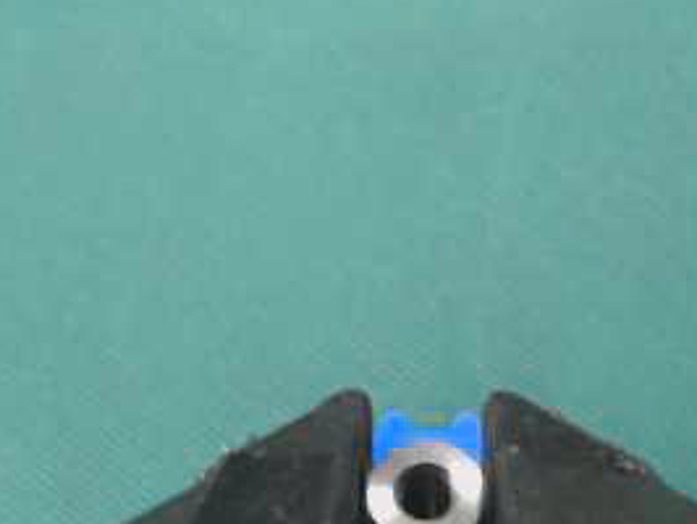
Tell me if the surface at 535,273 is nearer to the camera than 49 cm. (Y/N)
Y
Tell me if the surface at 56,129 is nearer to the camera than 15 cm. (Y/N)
N
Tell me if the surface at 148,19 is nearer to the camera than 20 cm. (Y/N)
N
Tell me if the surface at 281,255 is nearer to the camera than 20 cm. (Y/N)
N
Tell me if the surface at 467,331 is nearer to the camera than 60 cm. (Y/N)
Y
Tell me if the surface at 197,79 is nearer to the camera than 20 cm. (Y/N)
N
